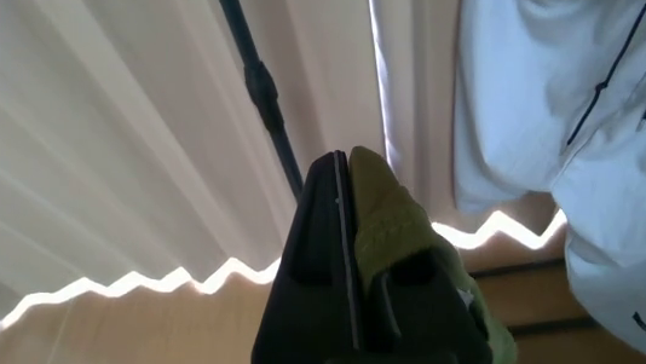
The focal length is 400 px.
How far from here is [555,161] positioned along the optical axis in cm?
57.2

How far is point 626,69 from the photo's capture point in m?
0.445

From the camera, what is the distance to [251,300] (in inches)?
47.14

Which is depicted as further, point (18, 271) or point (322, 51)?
point (18, 271)

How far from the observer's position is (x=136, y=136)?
2.617 feet

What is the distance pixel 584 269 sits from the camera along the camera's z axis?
717 mm

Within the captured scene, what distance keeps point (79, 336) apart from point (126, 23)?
1.114 metres

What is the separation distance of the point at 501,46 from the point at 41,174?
915 millimetres

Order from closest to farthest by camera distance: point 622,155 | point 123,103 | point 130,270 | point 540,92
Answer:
point 622,155, point 540,92, point 123,103, point 130,270

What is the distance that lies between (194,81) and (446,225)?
0.789m

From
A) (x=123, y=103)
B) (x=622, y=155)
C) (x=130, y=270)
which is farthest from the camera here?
(x=130, y=270)

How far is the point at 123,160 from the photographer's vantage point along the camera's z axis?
2.679ft

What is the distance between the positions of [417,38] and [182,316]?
105.4 cm

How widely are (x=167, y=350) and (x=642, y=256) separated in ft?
3.818

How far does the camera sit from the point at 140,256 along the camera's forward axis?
1.124 meters

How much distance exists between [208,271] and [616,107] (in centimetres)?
111.0

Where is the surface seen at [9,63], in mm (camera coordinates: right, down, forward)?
(-493, -186, 606)

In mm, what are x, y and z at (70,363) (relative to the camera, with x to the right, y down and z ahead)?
(-784, 563, 1197)

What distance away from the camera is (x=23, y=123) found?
0.696 metres

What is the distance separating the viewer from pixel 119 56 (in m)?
0.586

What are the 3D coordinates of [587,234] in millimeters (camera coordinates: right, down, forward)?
(368, 73, 557)

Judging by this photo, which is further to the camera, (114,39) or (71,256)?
(71,256)

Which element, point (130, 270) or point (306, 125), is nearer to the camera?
point (306, 125)
